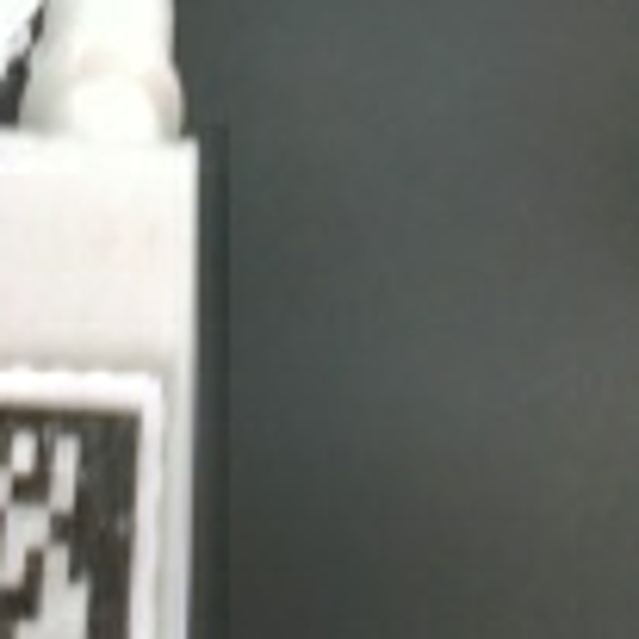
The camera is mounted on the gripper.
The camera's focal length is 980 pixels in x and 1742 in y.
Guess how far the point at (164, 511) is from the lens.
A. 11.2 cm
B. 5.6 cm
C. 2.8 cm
A. 11.2 cm
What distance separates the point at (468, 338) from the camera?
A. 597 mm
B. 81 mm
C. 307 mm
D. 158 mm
D. 158 mm
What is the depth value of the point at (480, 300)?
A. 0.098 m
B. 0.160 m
B. 0.160 m
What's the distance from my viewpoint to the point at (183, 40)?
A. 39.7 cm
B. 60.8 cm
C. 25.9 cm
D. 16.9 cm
D. 16.9 cm
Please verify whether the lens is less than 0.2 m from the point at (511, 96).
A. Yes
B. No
A. Yes
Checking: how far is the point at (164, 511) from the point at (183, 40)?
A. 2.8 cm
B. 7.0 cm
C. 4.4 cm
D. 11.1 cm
B. 7.0 cm
